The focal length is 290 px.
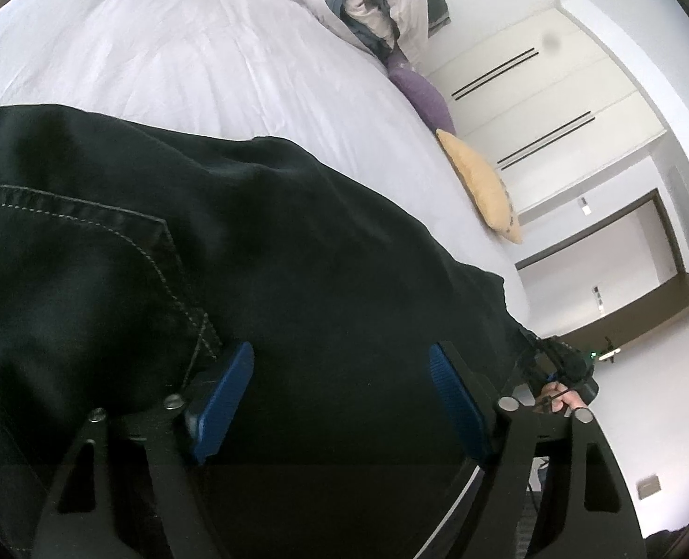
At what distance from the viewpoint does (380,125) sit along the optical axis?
1.799 feet

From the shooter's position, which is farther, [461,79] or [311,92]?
[461,79]

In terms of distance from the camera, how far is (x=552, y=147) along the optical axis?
224.0 cm

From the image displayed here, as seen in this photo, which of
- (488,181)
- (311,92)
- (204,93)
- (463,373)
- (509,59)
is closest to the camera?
(463,373)

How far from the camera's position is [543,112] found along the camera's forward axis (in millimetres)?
2136

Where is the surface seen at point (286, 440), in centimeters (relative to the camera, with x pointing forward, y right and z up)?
(13.1, -3.0, -8.4)

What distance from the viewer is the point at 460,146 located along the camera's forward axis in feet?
3.240

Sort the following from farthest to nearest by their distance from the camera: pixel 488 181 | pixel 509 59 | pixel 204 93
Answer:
pixel 509 59, pixel 488 181, pixel 204 93

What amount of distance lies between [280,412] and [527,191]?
3315mm

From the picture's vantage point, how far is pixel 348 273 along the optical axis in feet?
0.660

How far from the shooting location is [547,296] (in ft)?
9.015

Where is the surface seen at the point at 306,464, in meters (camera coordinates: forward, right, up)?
(0.130, -0.020, -0.099)

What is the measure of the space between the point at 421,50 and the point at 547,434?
1.427 metres

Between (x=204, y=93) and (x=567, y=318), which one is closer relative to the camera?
(x=204, y=93)

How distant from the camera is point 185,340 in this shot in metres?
0.109

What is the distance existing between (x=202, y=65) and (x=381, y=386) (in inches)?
13.73

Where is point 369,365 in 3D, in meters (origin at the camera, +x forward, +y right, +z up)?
(0.188, 0.017, -0.058)

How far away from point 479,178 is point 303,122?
32.84 inches

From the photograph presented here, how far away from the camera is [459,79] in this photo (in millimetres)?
2353

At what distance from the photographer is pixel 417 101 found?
0.936 m

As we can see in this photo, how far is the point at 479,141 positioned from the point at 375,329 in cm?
331.1

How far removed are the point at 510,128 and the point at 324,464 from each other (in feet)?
11.208
